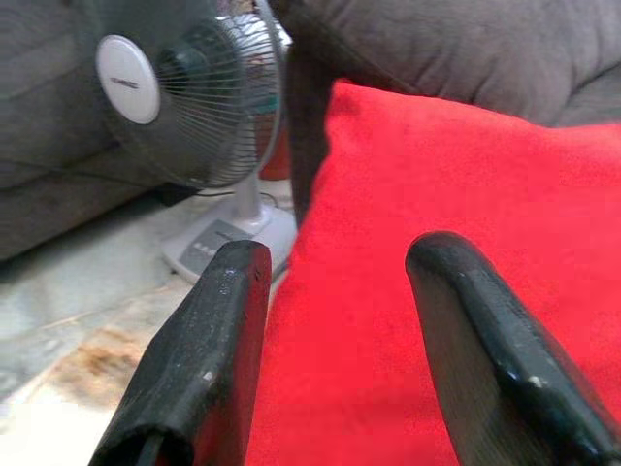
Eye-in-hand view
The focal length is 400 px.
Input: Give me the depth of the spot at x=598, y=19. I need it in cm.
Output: 43.5
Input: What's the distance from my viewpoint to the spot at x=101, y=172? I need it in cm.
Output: 75.3
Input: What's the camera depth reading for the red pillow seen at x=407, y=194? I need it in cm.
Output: 25.7
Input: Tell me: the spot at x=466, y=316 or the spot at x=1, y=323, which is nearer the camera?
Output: spot at x=466, y=316
